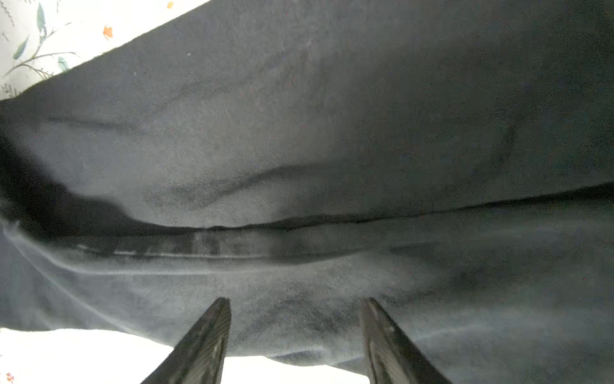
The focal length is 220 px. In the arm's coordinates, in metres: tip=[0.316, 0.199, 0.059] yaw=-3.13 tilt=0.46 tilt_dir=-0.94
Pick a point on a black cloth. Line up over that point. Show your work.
Black cloth: pixel (293, 157)
Going straight down, the gripper lands at: (314, 263)
Offset right in the image ≈ -0.014 m
Offset up in the image ≈ 0.063 m
Image right, in the arm's axes = (cos(yaw), sin(yaw)) = (cos(-3.13), sin(-3.13)) = (-1.000, -0.012)
Image up, in the arm's axes = (-sin(yaw), cos(yaw)) = (0.012, -1.000)
Move = offset right × image right + offset up × image up = -0.014 × (-1.000, -0.012) + 0.063 × (0.012, -1.000) = (0.015, -0.063) m
New position = tip + move = (0.316, 0.199) + (0.015, -0.063) = (0.331, 0.136) m
Length of the move = √(0.015² + (-0.063)²) = 0.065 m
Lined up before the move (within 0.02 m)? 0.065 ≥ 0.02, so no
